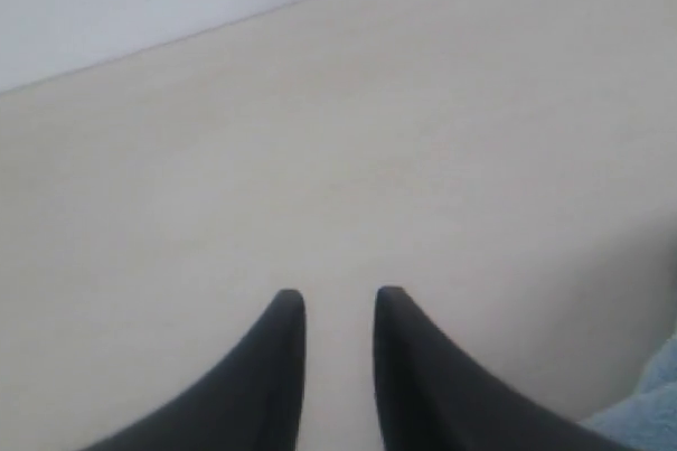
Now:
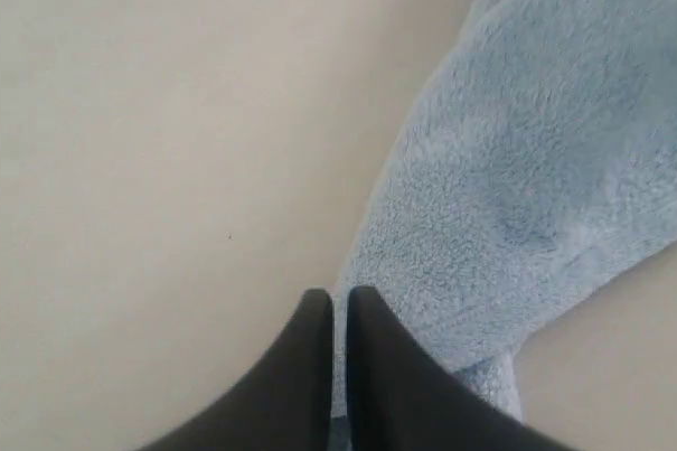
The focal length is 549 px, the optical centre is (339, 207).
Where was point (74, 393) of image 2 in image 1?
out of view
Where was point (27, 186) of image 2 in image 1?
[153, 359]
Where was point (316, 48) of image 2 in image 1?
[474, 305]
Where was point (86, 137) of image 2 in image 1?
[223, 325]
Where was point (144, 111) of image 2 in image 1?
hidden
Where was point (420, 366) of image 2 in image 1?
on the gripper
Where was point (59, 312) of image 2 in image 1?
out of view
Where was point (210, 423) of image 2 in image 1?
on the gripper
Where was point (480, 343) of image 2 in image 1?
out of view
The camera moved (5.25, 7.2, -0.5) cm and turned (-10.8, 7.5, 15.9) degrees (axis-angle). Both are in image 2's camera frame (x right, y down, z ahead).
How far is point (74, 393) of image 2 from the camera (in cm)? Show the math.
Same point in image 1: out of view, so can't triangulate
Estimated depth ~ 28.4 cm
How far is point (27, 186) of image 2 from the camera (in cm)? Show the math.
Same point in image 1: (153, 359)
Lens distortion: small
Without the rotation = (153, 359) rotated by (10.8, -7.5, -15.9) degrees = (116, 312)
Parallax in y = 312 - 186 = 126 px
Pixels from centre = 312 - 207 = 105 px
Depth = (focal length * move down - pixels from centre * move ahead) / parallax = (549 * 7.2 - 105 * (-0.5)) / 126 = (3952.8 - (-52.5)) / 126 = 4005.3 / 126 = 31.8 cm
